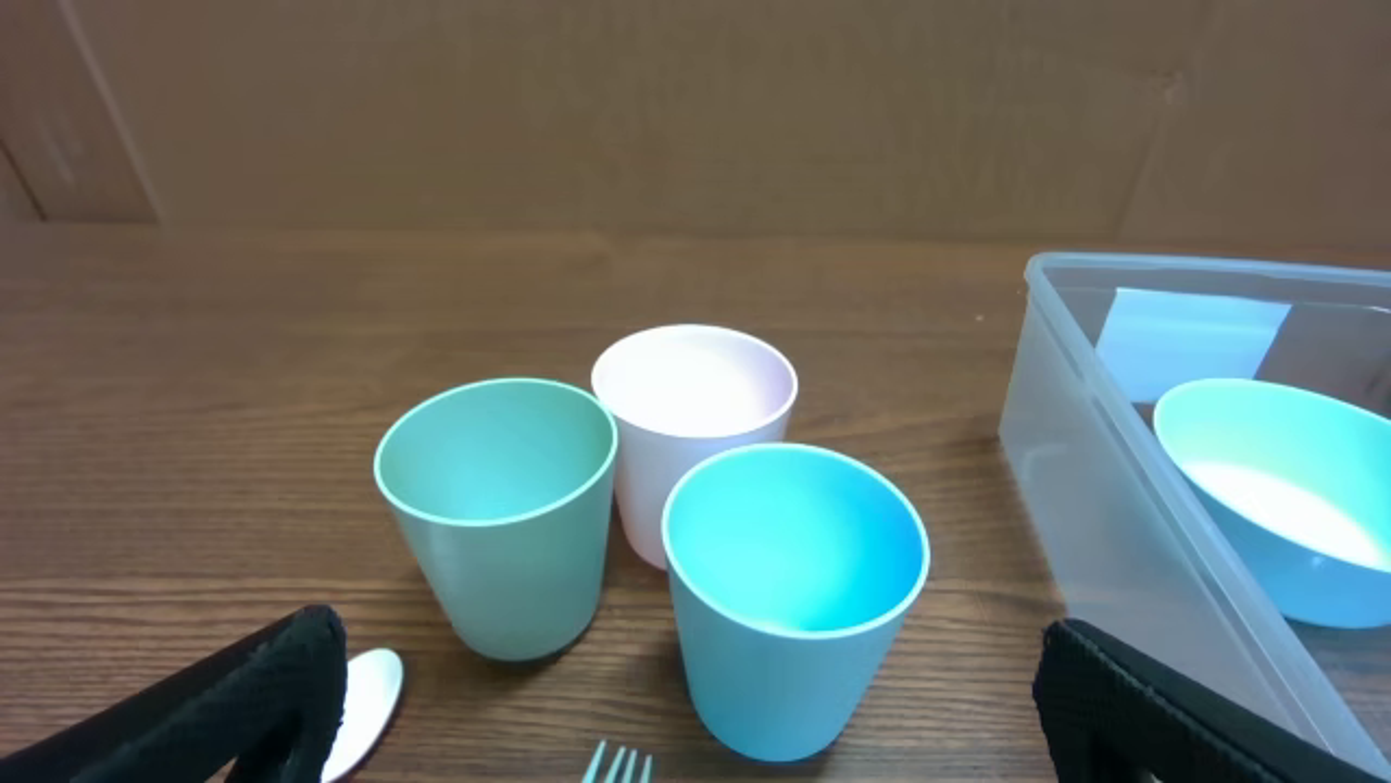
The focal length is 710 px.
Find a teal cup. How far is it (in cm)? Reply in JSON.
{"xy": [494, 457], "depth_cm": 27.5}
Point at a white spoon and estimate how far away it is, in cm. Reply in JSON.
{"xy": [374, 670], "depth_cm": 24.9}
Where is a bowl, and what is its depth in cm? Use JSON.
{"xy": [1276, 449], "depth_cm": 33.6}
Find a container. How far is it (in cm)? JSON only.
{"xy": [1142, 322], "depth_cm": 33.4}
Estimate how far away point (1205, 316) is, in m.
0.331
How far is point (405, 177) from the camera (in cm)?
55.7
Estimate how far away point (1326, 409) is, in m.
0.324
